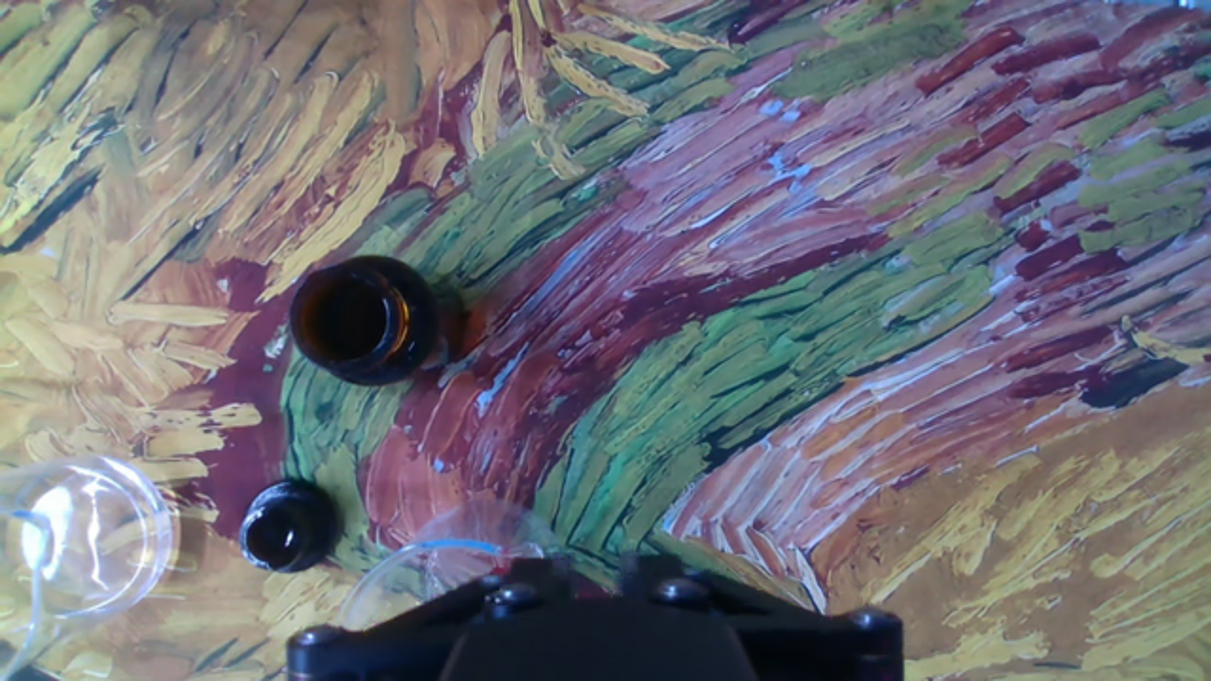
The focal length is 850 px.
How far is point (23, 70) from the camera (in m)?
0.427
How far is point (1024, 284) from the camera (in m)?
0.428
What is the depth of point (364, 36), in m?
0.429
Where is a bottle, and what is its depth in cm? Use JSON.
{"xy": [371, 324], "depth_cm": 33.3}
